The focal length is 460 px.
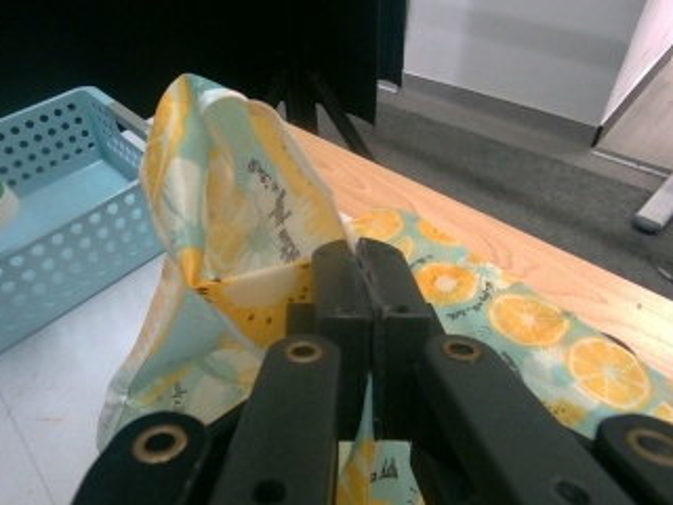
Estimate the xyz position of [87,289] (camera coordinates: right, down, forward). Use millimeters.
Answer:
(-203, 30, 361)

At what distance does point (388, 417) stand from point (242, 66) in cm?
144.0

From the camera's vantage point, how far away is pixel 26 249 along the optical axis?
0.304 meters

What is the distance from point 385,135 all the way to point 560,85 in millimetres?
581

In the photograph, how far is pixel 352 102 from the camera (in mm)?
1426

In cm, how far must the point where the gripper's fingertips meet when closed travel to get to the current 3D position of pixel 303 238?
2.0

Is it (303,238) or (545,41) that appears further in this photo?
(545,41)

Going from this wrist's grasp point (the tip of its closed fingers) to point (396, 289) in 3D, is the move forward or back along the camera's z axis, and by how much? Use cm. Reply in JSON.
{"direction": "back", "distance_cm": 2.4}

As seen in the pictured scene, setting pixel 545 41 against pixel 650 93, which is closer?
pixel 545 41

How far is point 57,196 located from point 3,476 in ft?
0.964

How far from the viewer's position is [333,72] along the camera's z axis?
140.4cm

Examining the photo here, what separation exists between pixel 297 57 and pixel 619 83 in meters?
0.991

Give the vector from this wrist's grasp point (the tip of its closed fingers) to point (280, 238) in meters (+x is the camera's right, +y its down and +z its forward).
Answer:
(-0.018, -0.010, 0.014)

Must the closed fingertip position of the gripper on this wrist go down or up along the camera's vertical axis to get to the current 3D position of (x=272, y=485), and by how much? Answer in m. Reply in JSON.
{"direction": "down", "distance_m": 0.019}

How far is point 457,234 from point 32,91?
96.6cm

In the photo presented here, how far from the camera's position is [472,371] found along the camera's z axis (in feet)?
0.223

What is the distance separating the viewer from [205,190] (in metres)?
0.119

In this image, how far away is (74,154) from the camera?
0.490 metres

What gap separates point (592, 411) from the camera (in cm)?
27.9

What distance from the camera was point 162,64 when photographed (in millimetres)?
1142

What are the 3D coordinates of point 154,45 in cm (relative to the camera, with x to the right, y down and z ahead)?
(-44.8, -51.0, 109.7)

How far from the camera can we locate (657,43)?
1.599 metres

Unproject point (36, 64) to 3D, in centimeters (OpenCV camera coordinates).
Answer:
(-61.3, -38.6, 89.7)

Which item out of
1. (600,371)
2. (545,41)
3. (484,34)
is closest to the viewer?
(600,371)

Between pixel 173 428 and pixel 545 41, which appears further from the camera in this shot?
pixel 545 41

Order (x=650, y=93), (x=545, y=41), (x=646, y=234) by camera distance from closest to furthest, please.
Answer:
(x=646, y=234) → (x=545, y=41) → (x=650, y=93)

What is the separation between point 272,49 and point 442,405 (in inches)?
60.09
